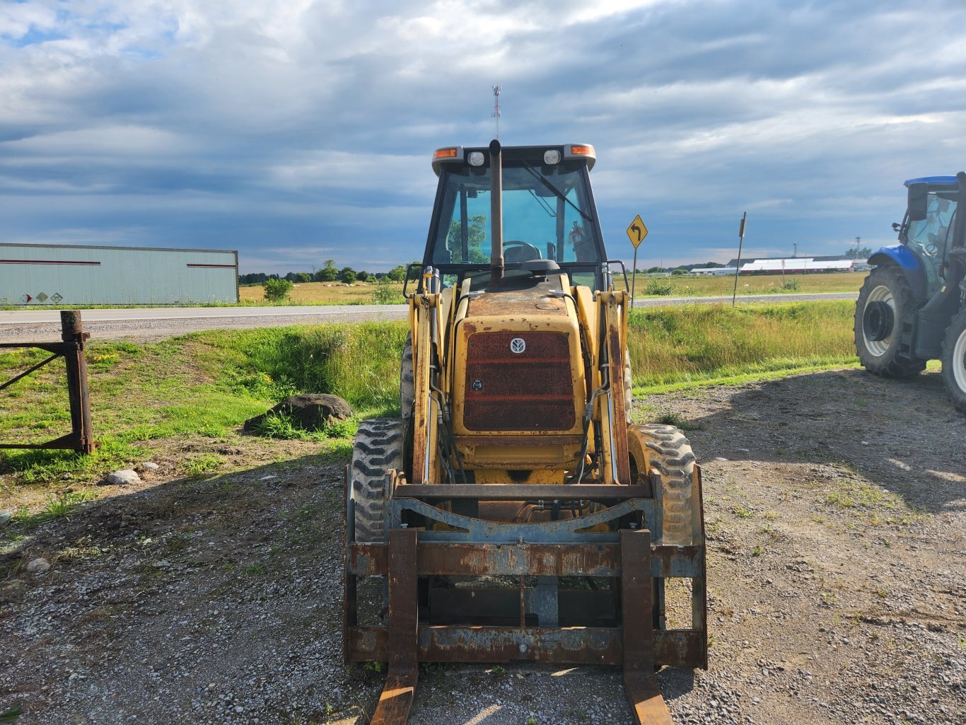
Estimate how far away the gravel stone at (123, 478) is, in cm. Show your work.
Opposite edges: (106, 479), (140, 478)
Physical span ≈ 31.9 cm
Span in pixels = sqrt((140 - 106)^2 + (479 - 478)^2) = 34 px
Focal length ≈ 740 px
Distance = focal length * physical span / span in pixels = 740 * 31.9 / 34 = 694.3 cm
